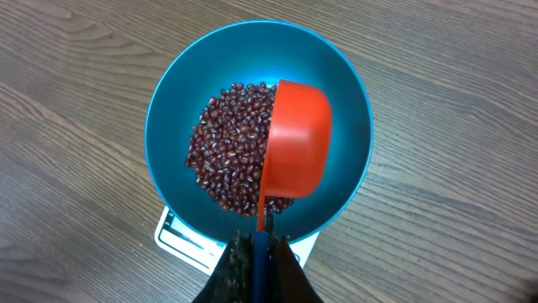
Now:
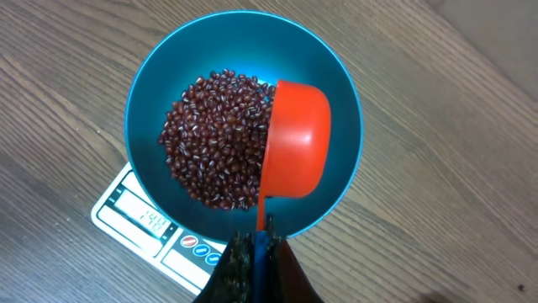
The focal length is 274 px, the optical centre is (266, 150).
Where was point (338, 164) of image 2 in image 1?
[357, 148]
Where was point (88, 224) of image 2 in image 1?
[156, 247]
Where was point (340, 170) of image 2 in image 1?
[359, 154]
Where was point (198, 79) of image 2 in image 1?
[211, 100]
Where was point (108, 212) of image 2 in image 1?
[167, 234]
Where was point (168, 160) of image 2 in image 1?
[198, 179]
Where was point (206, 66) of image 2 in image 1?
[217, 84]
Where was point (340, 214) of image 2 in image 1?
[391, 200]
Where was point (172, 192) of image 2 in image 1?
[204, 207]
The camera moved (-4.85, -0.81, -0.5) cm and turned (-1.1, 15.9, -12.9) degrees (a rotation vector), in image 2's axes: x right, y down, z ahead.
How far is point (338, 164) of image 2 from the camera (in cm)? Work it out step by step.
Same point in image 1: (357, 148)
Lens distortion: small
With the camera's turn undone = (357, 148) rotated by (1.1, -15.9, 12.9) degrees = (277, 154)
Parallax in x = 277 − 338 = -61 px
Pixels from centre = 277 − 266 = 11 px
Depth = (focal length × move right − pixels from centre × move ahead) ÷ parallax = (274 × (-4.85) − 11 × (-0.5)) ÷ (-61) = (-1328.9 − (-5.5)) ÷ (-61) = -1323.4 ÷ (-61) = 21.7 cm
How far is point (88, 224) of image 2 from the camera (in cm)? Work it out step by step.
Same point in image 1: (156, 247)
Lens distortion: small
With the camera's turn undone = (156, 247) rotated by (1.1, -15.9, 12.9) degrees = (32, 217)
Parallax in x = 32 − 88 = -56 px
Pixels from centre = 32 − 266 = -234 px
Depth = (focal length × move right − pixels from centre × move ahead) ÷ parallax = (274 × (-4.85) − (-234) × (-0.5)) ÷ (-56) = (-1328.9 − 117) ÷ (-56) = -1445.9 ÷ (-56) = 25.8 cm
